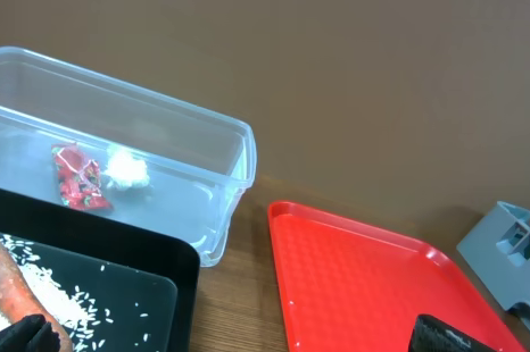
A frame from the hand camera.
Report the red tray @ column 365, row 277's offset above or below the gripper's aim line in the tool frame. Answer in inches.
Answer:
down: 8.3 in
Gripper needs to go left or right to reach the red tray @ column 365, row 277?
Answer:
right
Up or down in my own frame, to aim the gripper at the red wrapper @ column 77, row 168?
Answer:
down
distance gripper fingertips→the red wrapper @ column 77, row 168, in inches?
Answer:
11.1 in
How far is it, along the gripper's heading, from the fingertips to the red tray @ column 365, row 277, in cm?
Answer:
29.9 cm
